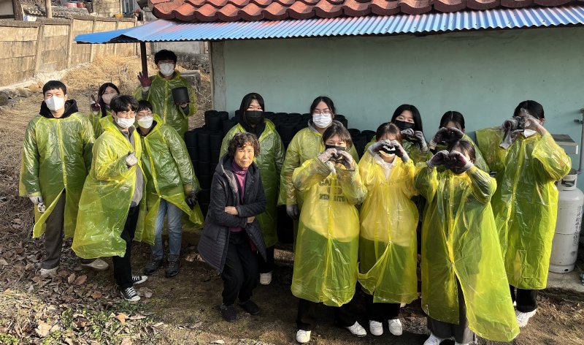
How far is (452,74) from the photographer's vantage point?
5098 mm

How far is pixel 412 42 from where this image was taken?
5.17 metres

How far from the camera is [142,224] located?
4812 millimetres

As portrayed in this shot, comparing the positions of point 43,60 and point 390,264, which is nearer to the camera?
point 390,264

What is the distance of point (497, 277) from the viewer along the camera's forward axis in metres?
3.43

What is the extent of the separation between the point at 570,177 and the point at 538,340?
4.85 feet

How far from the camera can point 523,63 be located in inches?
191

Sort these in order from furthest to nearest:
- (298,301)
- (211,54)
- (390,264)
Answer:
(211,54) > (298,301) > (390,264)

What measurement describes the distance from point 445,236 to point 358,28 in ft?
7.22

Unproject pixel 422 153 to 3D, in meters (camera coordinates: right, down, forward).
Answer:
(1.04, -0.15, 3.92)

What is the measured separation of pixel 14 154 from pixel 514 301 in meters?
7.55

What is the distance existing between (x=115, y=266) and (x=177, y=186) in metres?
0.93

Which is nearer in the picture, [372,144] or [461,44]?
[372,144]

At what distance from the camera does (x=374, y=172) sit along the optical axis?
12.2 feet

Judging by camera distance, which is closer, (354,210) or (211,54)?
(354,210)

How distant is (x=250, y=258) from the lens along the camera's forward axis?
4.17 meters

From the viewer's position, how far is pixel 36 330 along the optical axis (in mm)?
3971

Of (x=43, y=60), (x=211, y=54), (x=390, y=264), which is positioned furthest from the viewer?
(x=43, y=60)

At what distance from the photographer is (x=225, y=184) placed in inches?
153

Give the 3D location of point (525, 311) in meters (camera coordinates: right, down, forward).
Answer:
(1.95, 1.16, 4.09)

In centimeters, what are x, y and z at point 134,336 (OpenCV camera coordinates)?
(-128, 133, 399)

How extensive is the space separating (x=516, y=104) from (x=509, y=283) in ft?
6.22

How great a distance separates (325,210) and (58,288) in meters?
2.79
